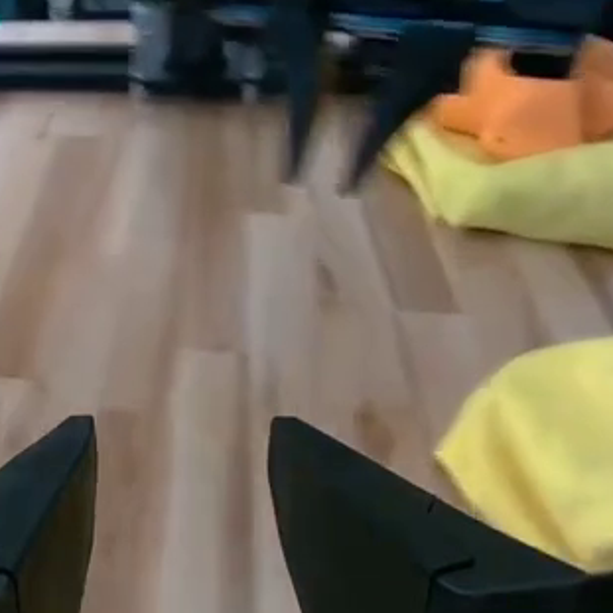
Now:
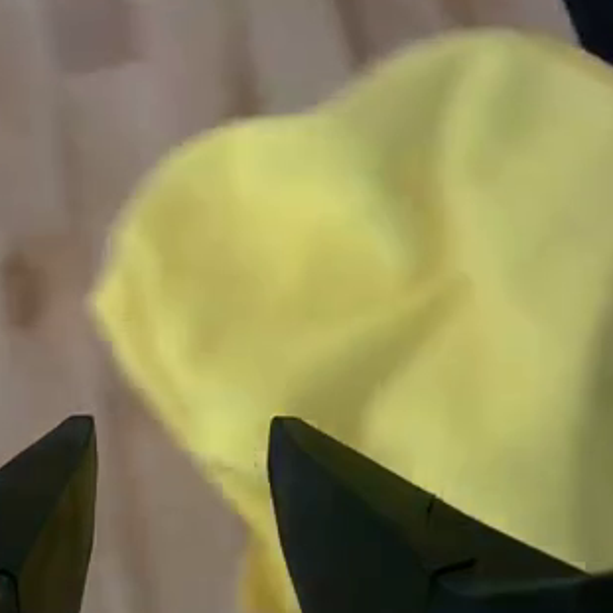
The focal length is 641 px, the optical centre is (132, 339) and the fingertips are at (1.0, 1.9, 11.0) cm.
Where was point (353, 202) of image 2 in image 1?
out of view
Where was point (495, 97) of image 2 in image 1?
out of view
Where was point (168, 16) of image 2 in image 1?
[475, 291]
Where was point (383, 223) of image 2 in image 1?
out of view
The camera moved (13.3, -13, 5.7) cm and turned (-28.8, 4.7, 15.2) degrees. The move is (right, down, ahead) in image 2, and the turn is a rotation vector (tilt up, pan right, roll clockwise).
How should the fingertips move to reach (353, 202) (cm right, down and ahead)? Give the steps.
Same point in image 1: out of view, so can't triangulate
Depth by eye ≈ 19.0 cm
Right of the camera = (x − centre x) × depth ÷ focal length = (353 − 132) × 19.0 ÷ 641 = 6.6 cm
Down from the camera = (y − centre y) × depth ÷ focal length = (202 − 339) × 19.0 ÷ 641 = -4.1 cm
Offset = (right, down, depth) − fingertips = (6.6, -4.1, 19.0) − (1.0, 1.9, 11.0) = (5.6, -6.0, 8.0) cm
Between the fingers? no
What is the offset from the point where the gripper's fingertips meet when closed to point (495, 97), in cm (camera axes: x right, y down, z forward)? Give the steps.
Same point in image 1: out of view, so can't triangulate
Depth by eye ≈ 17.3 cm
Right of the camera = (x − centre x) × depth ÷ focal length = (495 − 132) × 17.3 ÷ 641 = 9.8 cm
Down from the camera = (y − centre y) × depth ÷ focal length = (97 − 339) × 17.3 ÷ 641 = -6.5 cm
Offset = (right, down, depth) − fingertips = (9.8, -6.5, 17.3) − (1.0, 1.9, 11.0) = (8.8, -8.4, 6.3) cm
Between the fingers? no
